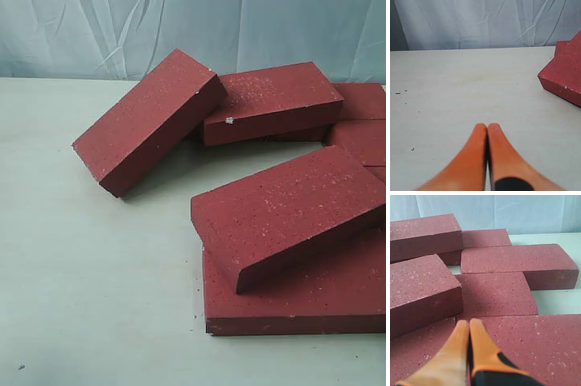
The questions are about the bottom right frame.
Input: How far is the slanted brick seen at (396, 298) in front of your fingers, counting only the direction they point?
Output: 132 mm ahead.
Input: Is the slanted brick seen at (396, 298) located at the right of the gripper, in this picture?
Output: nope
